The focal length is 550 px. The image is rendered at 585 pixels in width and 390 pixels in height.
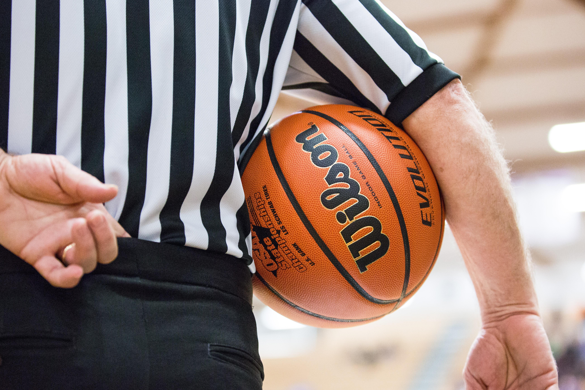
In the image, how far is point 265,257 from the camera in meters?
1.18

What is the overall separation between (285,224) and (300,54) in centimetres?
40

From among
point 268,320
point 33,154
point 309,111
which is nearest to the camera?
point 33,154

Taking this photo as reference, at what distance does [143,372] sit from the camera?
798 mm

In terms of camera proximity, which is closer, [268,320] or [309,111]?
[309,111]

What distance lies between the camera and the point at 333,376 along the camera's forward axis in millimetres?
9835

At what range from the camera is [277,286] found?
1.22 m

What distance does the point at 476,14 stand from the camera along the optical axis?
5.59 meters

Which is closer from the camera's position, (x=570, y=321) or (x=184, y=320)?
(x=184, y=320)

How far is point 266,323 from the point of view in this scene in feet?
35.4

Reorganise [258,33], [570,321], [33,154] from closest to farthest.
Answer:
[33,154] < [258,33] < [570,321]

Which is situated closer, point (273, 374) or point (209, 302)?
point (209, 302)

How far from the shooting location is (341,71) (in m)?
1.26

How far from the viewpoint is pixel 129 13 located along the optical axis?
0.95 meters

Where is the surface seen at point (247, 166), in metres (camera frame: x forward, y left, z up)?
(1.24, 0.10, 0.06)

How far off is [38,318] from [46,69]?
40 cm

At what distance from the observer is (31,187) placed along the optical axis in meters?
0.75

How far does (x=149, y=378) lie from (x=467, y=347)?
30.8 feet

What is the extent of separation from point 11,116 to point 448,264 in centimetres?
991

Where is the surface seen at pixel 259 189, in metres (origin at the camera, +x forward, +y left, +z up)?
(1.20, 0.07, 0.01)

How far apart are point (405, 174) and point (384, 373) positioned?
923 centimetres

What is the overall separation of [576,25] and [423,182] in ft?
18.2

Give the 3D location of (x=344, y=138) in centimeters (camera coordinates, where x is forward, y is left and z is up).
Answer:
(122, -12, 13)
